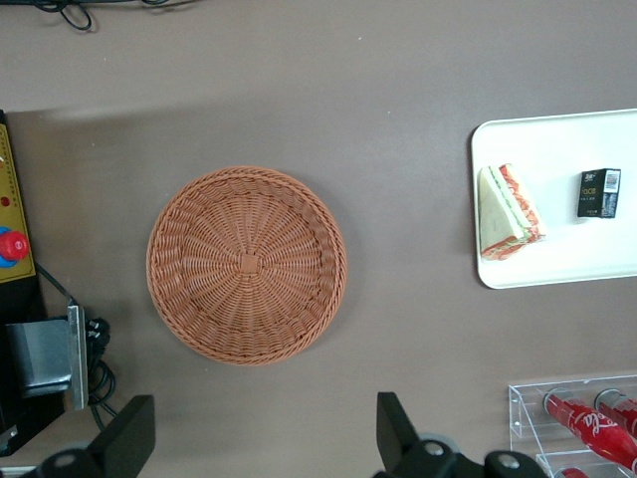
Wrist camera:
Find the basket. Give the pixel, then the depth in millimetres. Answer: (246, 265), 602 millimetres
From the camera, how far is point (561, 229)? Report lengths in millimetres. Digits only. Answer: 619
